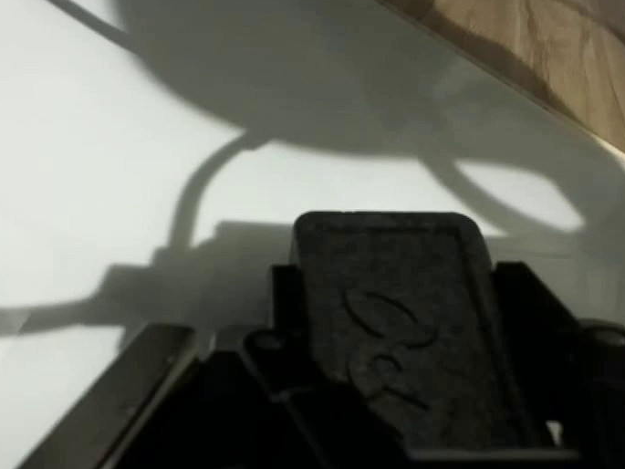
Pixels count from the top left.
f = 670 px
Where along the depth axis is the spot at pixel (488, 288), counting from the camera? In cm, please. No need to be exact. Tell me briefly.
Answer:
The camera is separated from the spot at pixel (488, 288) by 16 centimetres.
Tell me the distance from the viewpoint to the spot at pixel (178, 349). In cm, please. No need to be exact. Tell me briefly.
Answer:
The range from the camera to the spot at pixel (178, 349) is 12 centimetres.
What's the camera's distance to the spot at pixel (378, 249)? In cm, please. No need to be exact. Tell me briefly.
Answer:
Relative to the camera, the spot at pixel (378, 249) sits at a depth of 17 centimetres.
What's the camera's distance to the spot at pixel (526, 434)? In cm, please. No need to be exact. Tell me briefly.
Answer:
The spot at pixel (526, 434) appears at a camera distance of 14 centimetres.
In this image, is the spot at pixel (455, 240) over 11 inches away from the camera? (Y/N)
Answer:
N
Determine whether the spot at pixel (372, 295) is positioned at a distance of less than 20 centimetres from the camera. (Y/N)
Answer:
Y
